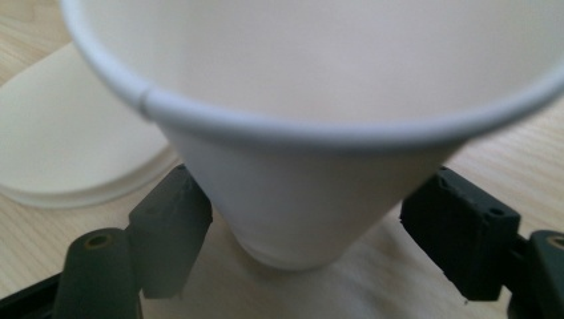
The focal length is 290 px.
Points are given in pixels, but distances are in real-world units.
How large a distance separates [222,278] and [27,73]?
153mm

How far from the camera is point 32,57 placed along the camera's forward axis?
0.177m

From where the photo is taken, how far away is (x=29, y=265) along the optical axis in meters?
0.105

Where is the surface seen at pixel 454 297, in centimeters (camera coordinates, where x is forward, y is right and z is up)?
(10.1, 6.1, -4.9)

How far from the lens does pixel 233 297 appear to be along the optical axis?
100 mm

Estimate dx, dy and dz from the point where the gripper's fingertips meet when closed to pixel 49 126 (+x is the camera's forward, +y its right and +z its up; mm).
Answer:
(20, -115, 21)

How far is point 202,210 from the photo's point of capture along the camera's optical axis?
8.2 cm

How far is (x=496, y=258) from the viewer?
0.218ft

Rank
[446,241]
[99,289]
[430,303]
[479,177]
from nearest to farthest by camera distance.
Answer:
1. [99,289]
2. [446,241]
3. [430,303]
4. [479,177]

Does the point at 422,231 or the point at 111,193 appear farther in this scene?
the point at 111,193

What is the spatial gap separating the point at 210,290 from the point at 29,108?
12.5 centimetres

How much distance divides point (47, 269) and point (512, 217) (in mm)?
145

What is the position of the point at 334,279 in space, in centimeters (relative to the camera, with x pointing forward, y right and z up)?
(10.4, 1.9, -4.3)

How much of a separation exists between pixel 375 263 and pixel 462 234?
1.68 inches

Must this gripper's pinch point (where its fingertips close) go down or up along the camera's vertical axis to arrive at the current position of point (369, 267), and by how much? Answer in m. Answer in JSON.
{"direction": "down", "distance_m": 0.034}

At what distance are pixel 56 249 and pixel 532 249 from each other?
147 mm

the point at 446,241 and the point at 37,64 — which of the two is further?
the point at 37,64

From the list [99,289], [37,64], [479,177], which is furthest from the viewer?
[37,64]

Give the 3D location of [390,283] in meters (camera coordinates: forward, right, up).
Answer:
(0.103, 0.039, -0.045)

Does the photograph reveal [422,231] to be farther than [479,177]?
No

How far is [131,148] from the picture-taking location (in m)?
0.126

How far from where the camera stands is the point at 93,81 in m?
0.149

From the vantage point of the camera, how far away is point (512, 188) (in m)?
0.126

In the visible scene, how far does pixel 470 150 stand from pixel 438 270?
6.4 cm

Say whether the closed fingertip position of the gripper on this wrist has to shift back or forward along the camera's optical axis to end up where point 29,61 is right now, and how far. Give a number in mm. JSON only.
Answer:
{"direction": "forward", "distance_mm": 63}

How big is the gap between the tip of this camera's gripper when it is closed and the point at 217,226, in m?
0.040

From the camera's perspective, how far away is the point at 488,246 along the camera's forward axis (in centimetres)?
6.6
